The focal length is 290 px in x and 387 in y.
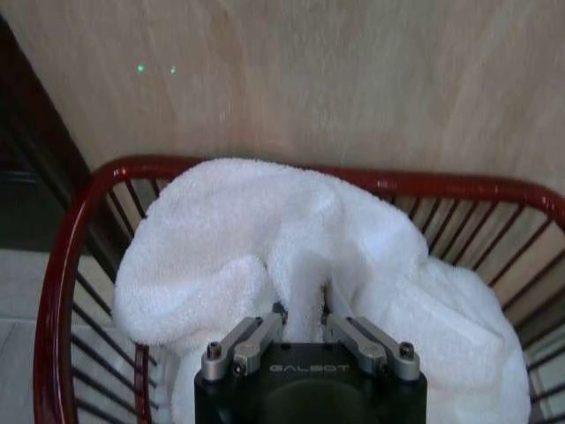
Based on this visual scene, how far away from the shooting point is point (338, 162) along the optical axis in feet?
0.813

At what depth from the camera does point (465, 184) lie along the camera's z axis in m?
0.246

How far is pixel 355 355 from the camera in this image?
0.450ft

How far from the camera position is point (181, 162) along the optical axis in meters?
0.237

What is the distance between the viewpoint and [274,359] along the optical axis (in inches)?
5.23

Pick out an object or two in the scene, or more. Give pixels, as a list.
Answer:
- towel [238,239]

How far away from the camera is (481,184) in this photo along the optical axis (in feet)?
0.807
